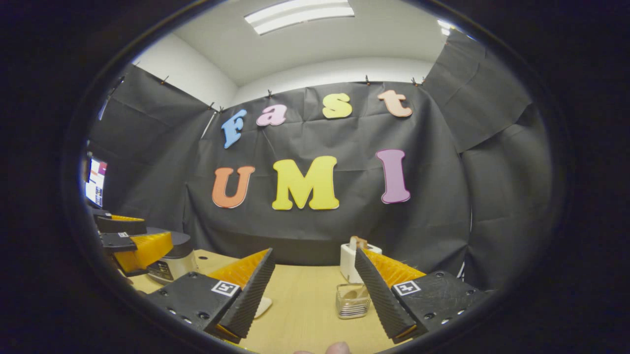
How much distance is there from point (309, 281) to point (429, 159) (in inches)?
35.84

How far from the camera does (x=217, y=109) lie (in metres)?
1.215

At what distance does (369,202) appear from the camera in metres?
0.743

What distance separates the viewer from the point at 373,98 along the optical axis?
907 mm

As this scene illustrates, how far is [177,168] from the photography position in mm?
873

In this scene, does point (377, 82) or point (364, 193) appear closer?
point (364, 193)

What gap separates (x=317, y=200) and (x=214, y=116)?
1326 mm

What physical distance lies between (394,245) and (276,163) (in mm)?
813

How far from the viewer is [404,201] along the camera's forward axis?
0.709m

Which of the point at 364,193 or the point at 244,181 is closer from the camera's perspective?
the point at 364,193

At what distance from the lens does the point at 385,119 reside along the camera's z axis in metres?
0.823

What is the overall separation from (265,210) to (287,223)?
15.1cm

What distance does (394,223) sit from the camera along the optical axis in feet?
2.336

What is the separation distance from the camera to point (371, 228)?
73.0cm

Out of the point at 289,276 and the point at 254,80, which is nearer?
the point at 289,276

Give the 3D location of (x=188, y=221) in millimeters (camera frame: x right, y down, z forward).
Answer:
(-926, 250, 925)

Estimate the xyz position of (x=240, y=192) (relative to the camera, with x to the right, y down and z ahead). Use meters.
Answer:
(-0.428, 0.009, 0.903)
